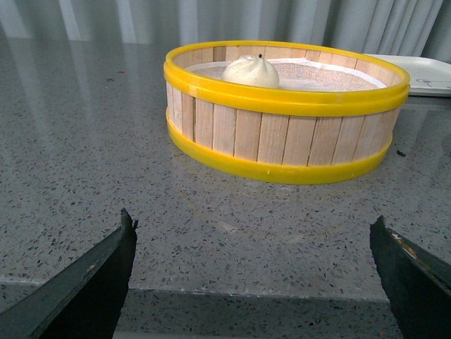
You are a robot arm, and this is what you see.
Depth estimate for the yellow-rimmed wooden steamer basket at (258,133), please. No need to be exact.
About 19 cm
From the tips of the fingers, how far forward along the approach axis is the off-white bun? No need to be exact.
About 20 cm
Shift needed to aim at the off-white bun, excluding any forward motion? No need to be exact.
Right by 2 cm, up by 2 cm
